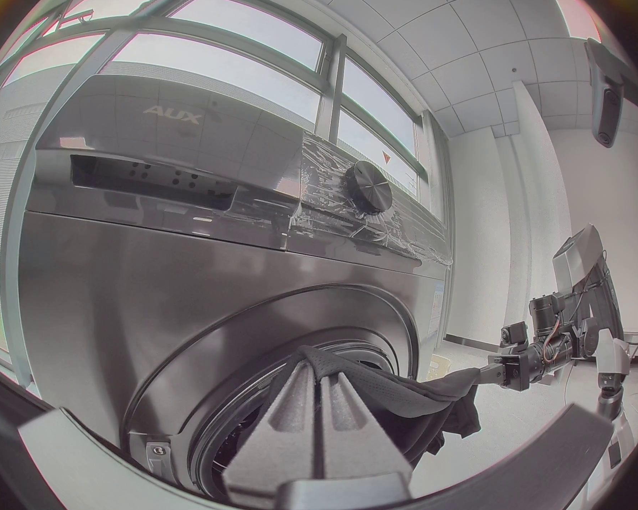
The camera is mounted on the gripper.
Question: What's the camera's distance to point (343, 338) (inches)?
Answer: 7.7 in

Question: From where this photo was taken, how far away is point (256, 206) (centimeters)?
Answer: 12.4 cm

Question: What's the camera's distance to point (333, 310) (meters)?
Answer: 0.186 m

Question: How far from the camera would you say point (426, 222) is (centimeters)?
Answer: 28.7 cm

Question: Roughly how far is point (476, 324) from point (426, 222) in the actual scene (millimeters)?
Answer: 2243 mm

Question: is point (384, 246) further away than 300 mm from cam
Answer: no

